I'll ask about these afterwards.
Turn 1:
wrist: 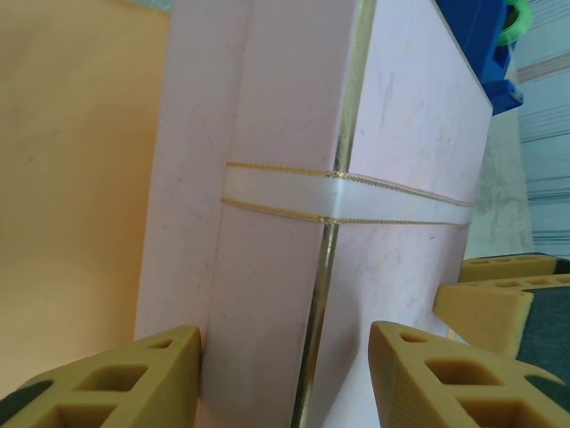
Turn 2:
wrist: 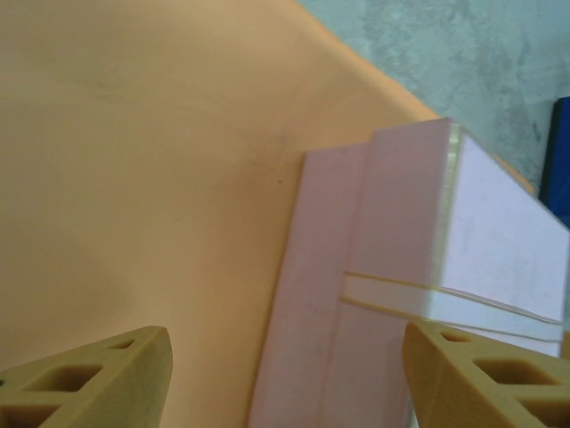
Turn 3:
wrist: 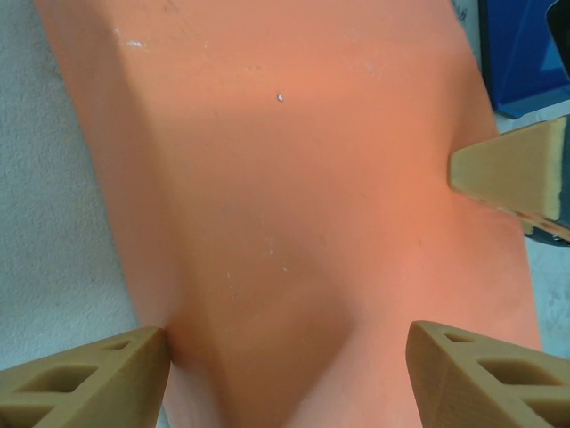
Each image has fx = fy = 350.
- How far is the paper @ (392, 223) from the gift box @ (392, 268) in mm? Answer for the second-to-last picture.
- Best guess: 14 millimeters.
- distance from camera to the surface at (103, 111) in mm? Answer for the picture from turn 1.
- Looks like 155 millimeters.
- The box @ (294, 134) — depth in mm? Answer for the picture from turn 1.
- Depth: 75 millimeters.
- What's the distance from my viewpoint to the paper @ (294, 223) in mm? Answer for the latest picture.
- Roughly 88 millimeters from the viewpoint.
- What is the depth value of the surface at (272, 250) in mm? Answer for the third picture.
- 83 millimeters.
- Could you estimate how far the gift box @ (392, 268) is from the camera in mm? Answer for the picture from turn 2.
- 108 millimeters, roughly.
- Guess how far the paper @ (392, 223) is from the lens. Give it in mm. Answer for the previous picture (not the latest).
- Roughly 111 millimeters.
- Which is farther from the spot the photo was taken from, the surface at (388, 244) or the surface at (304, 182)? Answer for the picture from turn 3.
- It would be the surface at (388, 244).
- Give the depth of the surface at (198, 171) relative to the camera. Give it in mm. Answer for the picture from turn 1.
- Approximately 91 millimeters.
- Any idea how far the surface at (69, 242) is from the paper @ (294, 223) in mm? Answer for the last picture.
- roughly 82 millimeters
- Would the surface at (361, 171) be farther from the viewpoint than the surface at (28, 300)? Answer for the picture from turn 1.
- no
